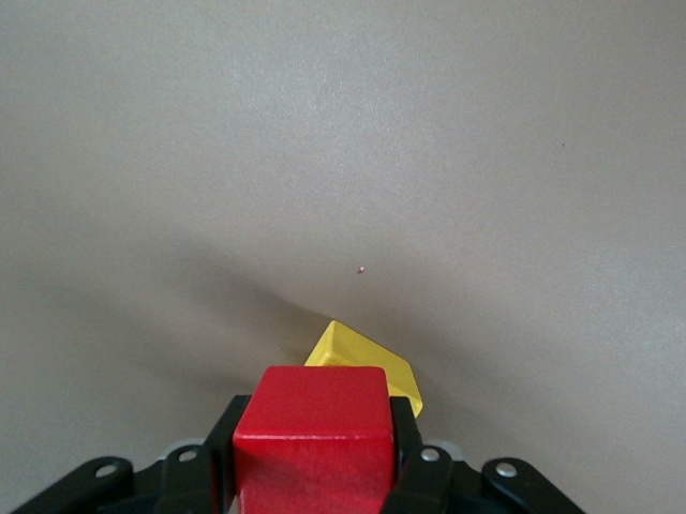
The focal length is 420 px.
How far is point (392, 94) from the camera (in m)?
0.205
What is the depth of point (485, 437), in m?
0.231
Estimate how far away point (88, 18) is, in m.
0.201
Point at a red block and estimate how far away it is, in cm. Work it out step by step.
Position in the image: (310, 439)
Opposite edges: (233, 440), (392, 440)
Apparent size = 392 − 233 = 159 px
True size ≈ 4.8 cm
Distance from the camera = focal length × true size / apparent size = 420 × 4.8 / 159 = 12.7 cm
